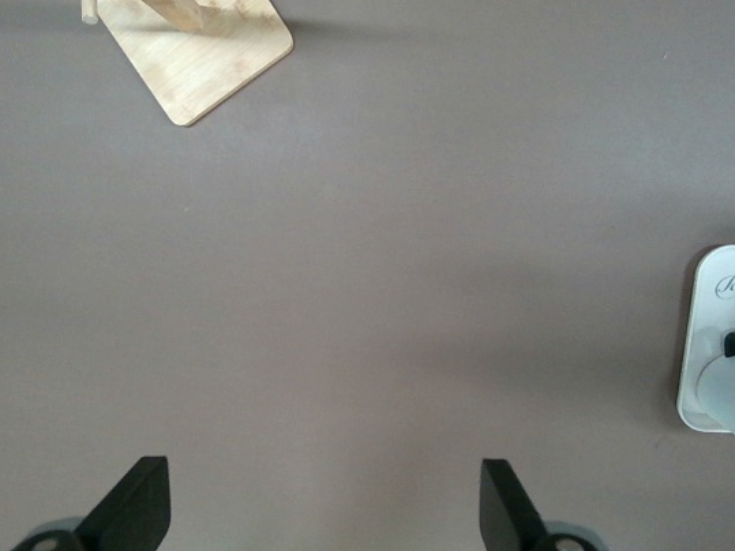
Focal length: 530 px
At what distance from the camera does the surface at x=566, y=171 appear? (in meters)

0.586 metres

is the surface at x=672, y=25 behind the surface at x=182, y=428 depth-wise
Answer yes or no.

no

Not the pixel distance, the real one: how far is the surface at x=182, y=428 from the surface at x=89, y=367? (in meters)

0.136 metres

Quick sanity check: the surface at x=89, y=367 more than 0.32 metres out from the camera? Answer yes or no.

yes

